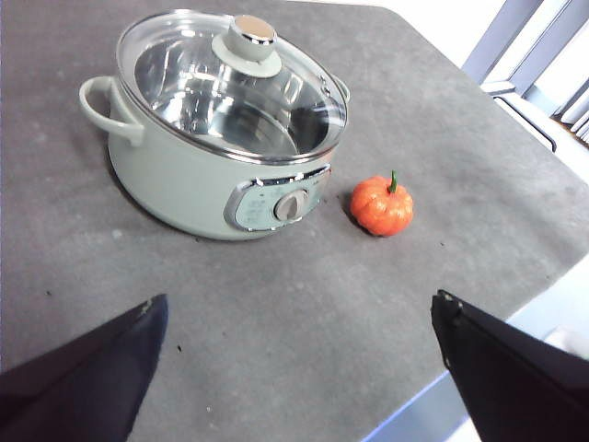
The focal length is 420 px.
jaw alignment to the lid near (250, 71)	Left 47 millimetres / up 66 millimetres
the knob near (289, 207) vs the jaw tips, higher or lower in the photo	Higher
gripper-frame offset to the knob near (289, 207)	Left 12 millimetres / down 61 millimetres / forward 281 millimetres
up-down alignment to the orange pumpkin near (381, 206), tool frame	Down 96 millimetres
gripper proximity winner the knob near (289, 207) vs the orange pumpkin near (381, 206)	The knob
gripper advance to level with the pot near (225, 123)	426 millimetres
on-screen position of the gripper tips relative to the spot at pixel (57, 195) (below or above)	Below
